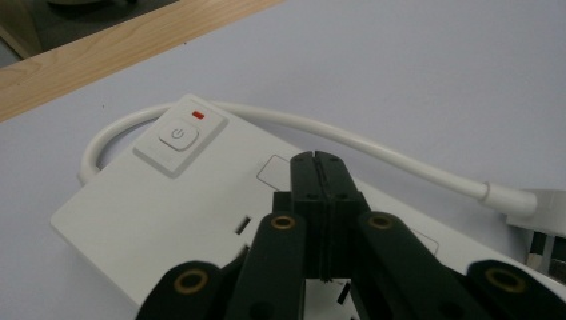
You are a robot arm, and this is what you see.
The direct distance between the plug at <542, 211> and the small red indicator at <198, 115> works out to 5.8 inches.
From where the picture was taken, the surface at <385, 71> is about 7.4 inches away.
Of the plug at <542, 211> and the surface at <350, 246>, the one in front from the camera's view is the surface at <350, 246>.
Relative to the camera, the small red indicator at <198, 115> sits at a depth of 5.5 inches.
